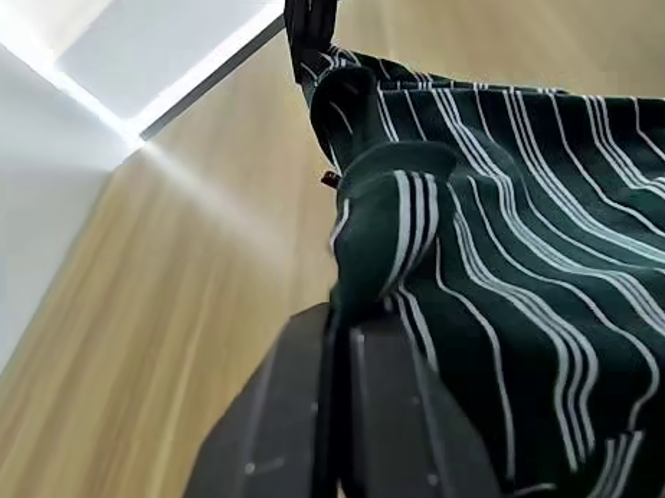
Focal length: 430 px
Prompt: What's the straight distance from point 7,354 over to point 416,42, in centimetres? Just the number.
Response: 74.4

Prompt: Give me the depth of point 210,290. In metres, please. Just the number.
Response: 0.482

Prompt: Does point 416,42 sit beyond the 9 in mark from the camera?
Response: yes

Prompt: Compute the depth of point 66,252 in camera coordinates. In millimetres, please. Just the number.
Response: 831

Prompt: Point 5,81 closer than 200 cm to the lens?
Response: yes

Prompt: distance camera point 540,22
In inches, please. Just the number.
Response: 15.8

